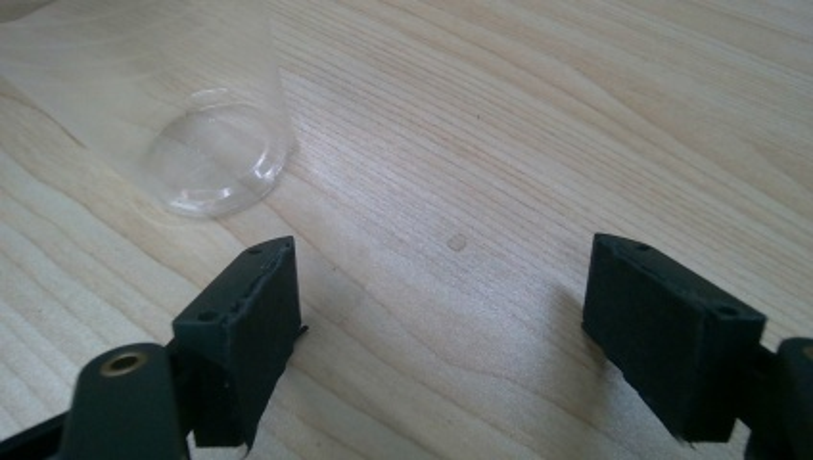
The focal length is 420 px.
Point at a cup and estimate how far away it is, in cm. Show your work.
Pixel: (150, 71)
Opposite edges: (41, 108), (284, 108)
Span in the image = 284 − 41 = 243 px
Physical span ≈ 8.3 cm
Depth = focal length × physical span ÷ span in the image = 420 × 8.3 ÷ 243 = 14.3 cm
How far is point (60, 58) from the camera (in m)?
0.153
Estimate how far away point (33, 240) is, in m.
0.114
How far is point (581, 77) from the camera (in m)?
0.147
